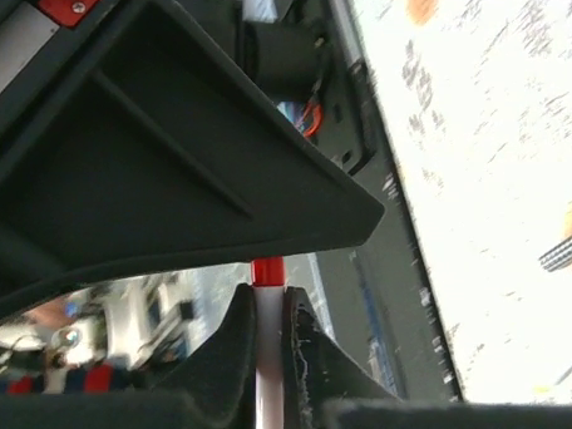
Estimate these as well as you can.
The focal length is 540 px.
Of the two, the surface at x=501, y=353 and the surface at x=232, y=69, the one nearest the camera is the surface at x=232, y=69.
Of the surface at x=402, y=282 and the surface at x=225, y=358, the more remote from the camera is the surface at x=402, y=282.
The camera's distance to the surface at x=89, y=93 comes out to 11.0 centimeters.
